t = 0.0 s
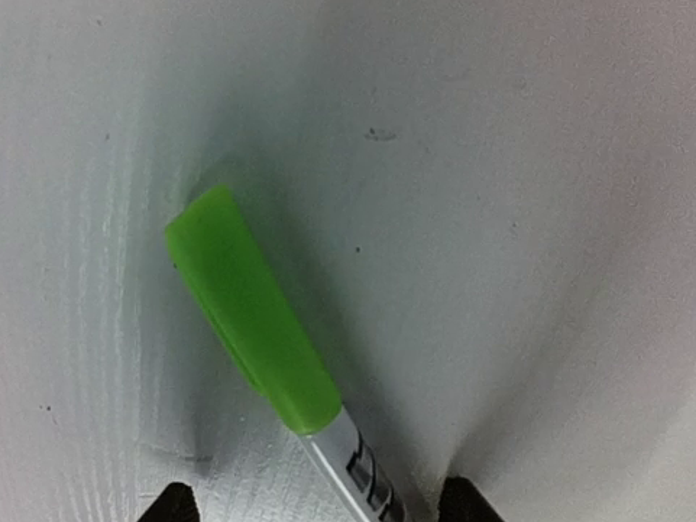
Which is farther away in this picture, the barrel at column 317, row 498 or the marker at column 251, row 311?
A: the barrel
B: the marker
A
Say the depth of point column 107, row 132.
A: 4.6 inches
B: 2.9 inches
B
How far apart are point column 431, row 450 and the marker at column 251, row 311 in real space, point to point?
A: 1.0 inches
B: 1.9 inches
B
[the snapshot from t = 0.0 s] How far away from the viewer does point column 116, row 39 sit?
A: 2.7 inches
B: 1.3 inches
A
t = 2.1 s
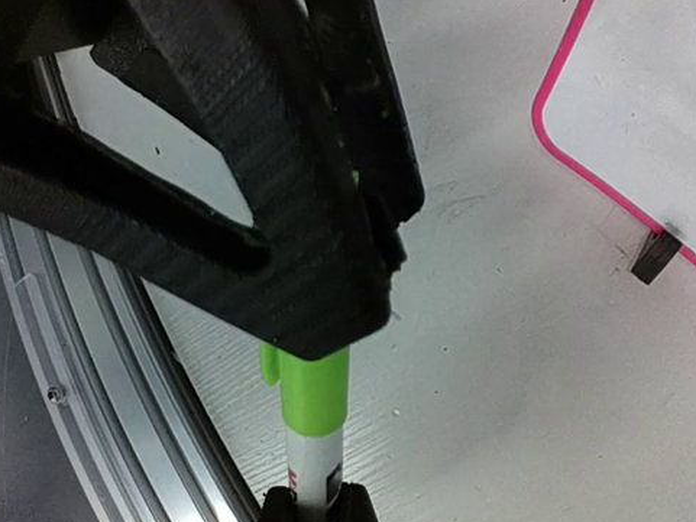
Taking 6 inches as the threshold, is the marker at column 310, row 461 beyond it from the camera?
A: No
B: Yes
A
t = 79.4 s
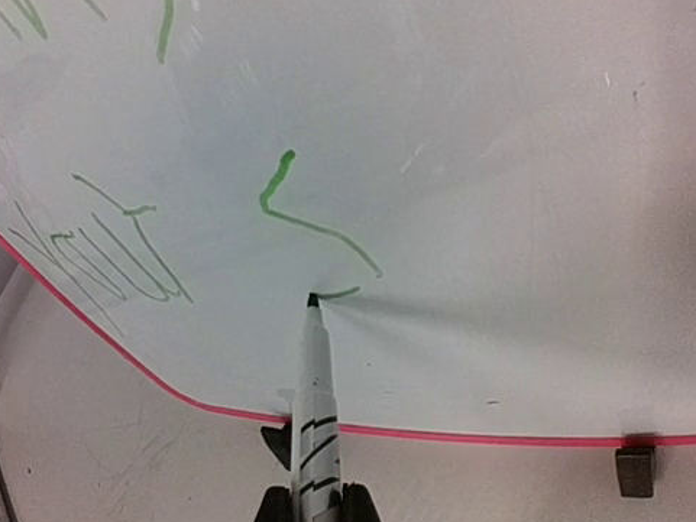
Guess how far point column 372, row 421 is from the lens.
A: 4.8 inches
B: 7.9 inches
B
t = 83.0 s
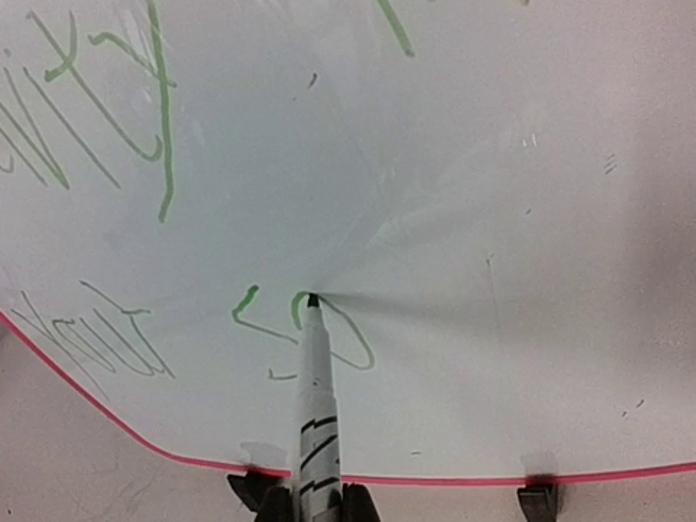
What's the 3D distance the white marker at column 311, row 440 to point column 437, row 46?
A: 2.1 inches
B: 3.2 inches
B
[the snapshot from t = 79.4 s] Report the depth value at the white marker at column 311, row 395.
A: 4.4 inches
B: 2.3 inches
A
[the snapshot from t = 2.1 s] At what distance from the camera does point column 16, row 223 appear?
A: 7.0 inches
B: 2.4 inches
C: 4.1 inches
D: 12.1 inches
D
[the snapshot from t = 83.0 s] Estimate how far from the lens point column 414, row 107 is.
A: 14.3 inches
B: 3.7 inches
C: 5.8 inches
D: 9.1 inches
B
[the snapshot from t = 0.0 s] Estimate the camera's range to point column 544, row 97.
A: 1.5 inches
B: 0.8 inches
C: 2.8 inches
C
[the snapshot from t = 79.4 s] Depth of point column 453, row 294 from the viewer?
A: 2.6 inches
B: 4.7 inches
B
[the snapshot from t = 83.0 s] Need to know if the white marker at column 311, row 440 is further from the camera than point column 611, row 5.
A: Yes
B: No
A
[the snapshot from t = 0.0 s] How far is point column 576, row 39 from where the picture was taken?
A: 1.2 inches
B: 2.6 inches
B
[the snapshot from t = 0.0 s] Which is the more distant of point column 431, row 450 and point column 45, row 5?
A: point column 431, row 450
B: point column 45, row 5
A
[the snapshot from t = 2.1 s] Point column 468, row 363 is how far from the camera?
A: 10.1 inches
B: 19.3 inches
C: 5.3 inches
A
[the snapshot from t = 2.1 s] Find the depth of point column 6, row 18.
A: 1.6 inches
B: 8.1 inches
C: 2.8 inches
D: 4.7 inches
A
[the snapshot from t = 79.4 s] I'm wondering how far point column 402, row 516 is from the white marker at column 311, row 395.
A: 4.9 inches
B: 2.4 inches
A
